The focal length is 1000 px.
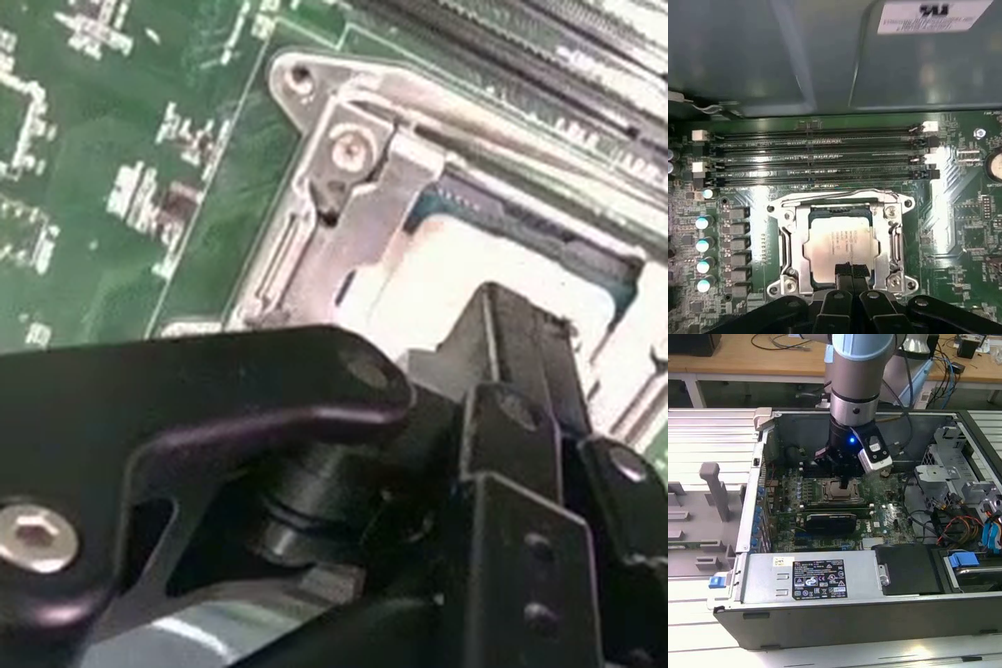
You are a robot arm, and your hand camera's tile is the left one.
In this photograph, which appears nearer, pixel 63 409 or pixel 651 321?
pixel 63 409

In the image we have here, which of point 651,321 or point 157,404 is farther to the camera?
point 651,321

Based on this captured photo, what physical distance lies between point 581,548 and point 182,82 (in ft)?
0.37

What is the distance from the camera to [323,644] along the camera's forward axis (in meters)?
0.08

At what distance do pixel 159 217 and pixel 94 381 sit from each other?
0.10 m

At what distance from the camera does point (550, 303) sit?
0.581 feet

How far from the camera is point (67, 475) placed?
0.08 metres

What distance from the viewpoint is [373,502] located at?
11.0cm

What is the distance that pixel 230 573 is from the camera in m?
0.10

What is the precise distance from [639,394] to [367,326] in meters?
0.05

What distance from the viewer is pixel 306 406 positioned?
0.10 metres

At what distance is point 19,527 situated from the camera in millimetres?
73

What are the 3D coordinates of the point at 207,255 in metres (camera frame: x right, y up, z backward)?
(-0.023, 0.014, -0.188)

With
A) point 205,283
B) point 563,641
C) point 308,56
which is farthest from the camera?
point 205,283

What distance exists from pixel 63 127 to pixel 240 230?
3.4cm

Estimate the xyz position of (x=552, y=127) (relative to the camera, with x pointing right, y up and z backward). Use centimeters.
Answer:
(3.7, 3.5, -16.7)

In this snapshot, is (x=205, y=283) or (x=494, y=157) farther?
(x=205, y=283)

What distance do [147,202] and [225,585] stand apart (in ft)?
0.32

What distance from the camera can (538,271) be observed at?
17.4 cm

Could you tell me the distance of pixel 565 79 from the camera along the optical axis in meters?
0.16

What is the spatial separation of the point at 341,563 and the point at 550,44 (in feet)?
0.31

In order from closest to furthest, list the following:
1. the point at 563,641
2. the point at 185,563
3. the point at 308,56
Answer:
1. the point at 563,641
2. the point at 185,563
3. the point at 308,56

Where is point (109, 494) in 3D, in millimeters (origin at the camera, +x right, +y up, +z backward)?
(-17, -13, -79)
